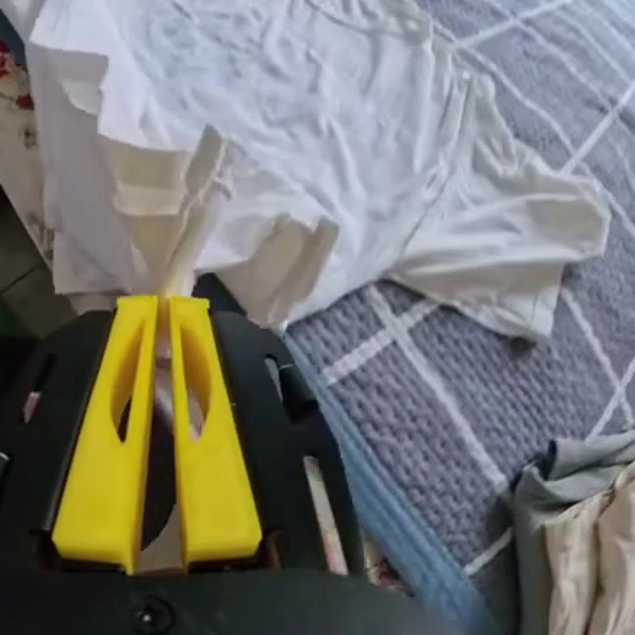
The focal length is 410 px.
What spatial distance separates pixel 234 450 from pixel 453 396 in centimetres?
27.7

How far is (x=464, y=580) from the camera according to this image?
11.25 inches

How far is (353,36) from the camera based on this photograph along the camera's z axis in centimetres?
39.8

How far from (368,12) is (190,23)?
0.713ft

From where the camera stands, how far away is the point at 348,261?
0.314 meters

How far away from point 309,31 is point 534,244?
314 millimetres

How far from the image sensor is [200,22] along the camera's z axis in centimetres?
35.2

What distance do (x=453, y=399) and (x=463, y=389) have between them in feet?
0.042

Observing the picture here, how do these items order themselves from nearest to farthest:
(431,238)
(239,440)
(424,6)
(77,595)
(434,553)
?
(77,595)
(239,440)
(434,553)
(431,238)
(424,6)

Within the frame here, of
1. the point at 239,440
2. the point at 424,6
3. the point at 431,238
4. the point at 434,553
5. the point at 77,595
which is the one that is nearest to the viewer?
the point at 77,595

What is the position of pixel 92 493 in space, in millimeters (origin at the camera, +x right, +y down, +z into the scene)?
(-37, 31, 58)

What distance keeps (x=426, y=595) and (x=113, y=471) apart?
30.5 centimetres

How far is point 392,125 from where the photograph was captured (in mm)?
371

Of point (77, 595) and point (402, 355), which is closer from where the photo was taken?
point (77, 595)

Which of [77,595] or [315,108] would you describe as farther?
[315,108]

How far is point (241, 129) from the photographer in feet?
1.079

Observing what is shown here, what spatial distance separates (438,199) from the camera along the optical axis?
362 millimetres

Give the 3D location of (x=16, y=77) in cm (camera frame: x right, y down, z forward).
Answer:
(-29.0, -25.4, 29.3)

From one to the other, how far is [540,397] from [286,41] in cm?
41.4

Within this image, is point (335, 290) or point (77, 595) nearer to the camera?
point (77, 595)

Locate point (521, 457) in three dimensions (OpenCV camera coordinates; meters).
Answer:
(0.176, 0.113, 0.322)

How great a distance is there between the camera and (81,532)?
5.3 cm

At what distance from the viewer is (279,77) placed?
356 millimetres
